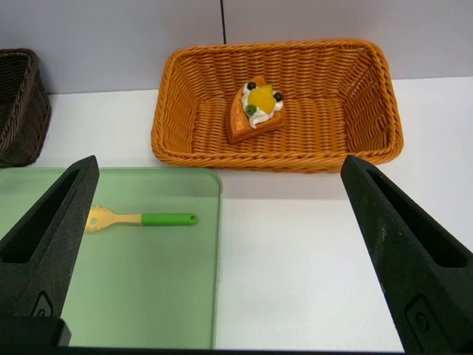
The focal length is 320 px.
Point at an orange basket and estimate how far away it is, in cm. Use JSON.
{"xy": [329, 74], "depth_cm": 46.5}
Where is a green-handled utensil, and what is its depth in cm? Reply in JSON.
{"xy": [102, 217], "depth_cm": 45.3}
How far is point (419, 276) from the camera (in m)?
0.072
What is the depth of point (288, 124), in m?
0.479
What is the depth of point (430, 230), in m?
0.079
